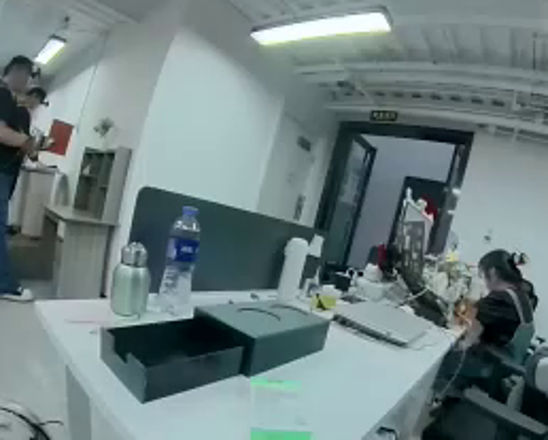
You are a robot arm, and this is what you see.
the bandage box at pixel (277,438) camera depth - 31 cm
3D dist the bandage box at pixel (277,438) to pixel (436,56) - 339 cm
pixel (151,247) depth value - 71 cm
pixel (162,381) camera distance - 36 cm
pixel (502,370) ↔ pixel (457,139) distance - 307 cm
